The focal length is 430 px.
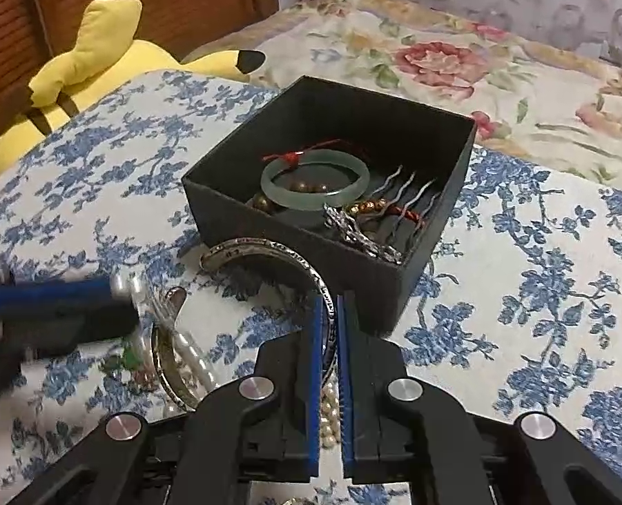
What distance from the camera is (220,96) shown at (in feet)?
1.26

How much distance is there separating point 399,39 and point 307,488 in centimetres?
120.6

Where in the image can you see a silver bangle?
(263, 248)

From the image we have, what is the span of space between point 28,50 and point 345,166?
0.83 metres

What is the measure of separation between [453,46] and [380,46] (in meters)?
0.22

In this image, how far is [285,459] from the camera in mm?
70

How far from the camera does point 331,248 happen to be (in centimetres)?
18.7

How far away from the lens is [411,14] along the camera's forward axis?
119.1 cm

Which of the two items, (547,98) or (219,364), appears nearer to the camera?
(219,364)

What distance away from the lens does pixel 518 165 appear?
29.0 centimetres

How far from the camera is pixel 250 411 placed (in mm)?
77

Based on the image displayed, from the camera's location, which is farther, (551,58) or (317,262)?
(551,58)

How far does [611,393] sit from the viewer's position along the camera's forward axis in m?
0.18

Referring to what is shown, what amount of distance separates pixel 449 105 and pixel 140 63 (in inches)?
25.08

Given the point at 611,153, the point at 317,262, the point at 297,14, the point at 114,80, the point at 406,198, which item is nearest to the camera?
the point at 317,262

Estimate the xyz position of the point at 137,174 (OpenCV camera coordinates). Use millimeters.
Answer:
(-139, -59, 316)

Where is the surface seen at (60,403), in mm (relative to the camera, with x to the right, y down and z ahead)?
(-138, 88, 197)

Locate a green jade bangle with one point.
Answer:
(315, 180)

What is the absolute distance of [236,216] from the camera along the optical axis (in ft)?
0.70
